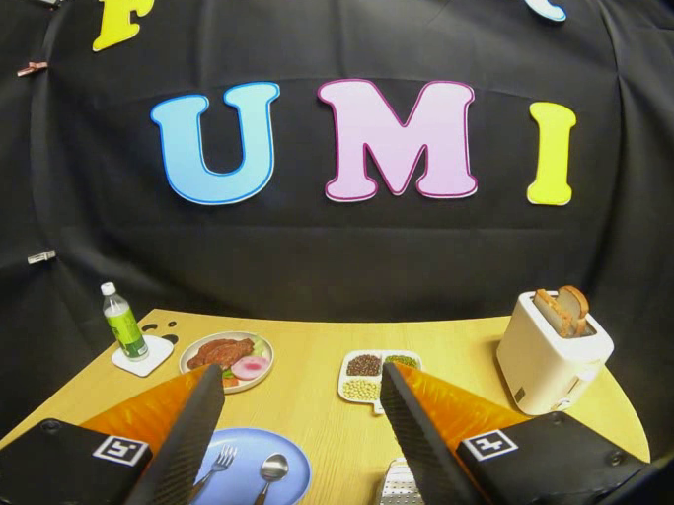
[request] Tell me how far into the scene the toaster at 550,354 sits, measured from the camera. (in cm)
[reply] 36.7 cm
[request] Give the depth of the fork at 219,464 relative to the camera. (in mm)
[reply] 350 mm
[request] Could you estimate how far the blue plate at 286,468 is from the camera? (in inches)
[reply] 14.0 in
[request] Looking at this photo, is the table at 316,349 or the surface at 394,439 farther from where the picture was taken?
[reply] The table at 316,349
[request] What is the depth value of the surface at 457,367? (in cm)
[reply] 58.4 cm
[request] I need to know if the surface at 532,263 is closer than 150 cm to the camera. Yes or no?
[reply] Yes
